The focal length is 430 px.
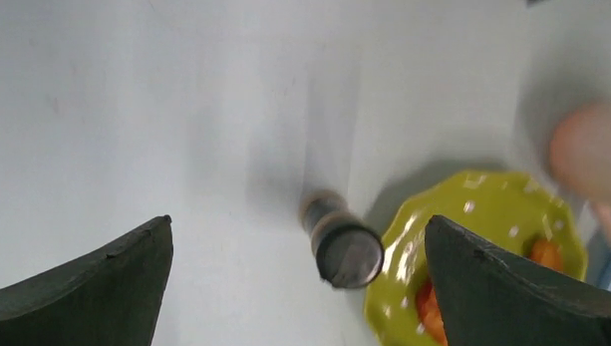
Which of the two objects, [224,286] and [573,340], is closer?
[573,340]

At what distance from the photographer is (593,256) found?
38.8 cm

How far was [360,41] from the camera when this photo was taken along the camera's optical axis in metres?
0.335

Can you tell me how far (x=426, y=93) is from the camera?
0.348 metres

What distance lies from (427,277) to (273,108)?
7.47 inches

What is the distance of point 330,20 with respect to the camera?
0.330m

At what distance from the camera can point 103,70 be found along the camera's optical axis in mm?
316

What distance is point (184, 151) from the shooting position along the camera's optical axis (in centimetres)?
33.2

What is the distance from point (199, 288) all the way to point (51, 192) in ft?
0.447

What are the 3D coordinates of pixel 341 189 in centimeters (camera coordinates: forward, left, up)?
(35.2, -2.9, -1.4)

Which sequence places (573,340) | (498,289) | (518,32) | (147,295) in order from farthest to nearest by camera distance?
(518,32)
(147,295)
(498,289)
(573,340)

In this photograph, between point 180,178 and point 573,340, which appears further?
point 180,178

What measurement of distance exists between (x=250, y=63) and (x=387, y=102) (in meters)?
0.112

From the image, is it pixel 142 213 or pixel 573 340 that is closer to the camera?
pixel 573 340

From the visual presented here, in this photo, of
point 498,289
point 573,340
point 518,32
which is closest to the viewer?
point 573,340

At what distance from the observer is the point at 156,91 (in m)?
0.323

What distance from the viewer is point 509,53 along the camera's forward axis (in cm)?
35.1

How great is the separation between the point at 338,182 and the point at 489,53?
163 millimetres

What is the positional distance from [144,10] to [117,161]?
11.4 centimetres

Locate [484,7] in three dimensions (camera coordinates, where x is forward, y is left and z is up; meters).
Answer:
(0.343, -0.144, 0.133)

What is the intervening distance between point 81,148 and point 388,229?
0.801ft

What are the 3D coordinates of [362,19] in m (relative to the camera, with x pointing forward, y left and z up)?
(0.333, -0.044, 0.119)

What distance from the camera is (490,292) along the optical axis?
0.318 feet
